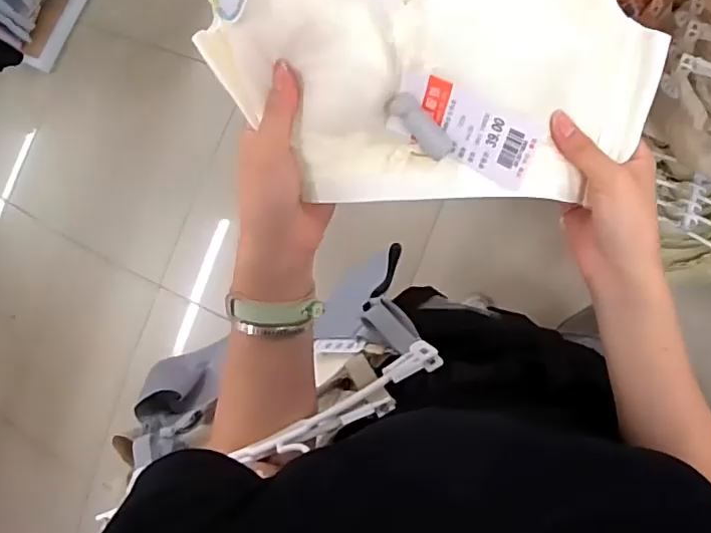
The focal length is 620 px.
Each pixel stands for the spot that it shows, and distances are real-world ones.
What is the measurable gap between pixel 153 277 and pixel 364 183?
4.360 feet

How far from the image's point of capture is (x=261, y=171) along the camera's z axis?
0.368 metres

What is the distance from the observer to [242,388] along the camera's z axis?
0.436 metres

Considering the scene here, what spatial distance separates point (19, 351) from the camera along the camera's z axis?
5.158 ft

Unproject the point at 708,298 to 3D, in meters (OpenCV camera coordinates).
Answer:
(0.816, 0.099, 1.275)

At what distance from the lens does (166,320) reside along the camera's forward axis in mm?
1560

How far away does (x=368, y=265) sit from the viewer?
1.393 m

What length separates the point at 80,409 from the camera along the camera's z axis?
5.102 ft

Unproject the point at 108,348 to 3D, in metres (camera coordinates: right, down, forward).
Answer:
(-0.657, 0.235, 1.558)

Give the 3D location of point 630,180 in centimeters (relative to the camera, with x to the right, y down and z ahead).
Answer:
(16.6, -4.9, 34.6)

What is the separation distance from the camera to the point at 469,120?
346mm

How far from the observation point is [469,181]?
36.3cm

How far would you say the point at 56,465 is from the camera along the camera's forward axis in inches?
61.79
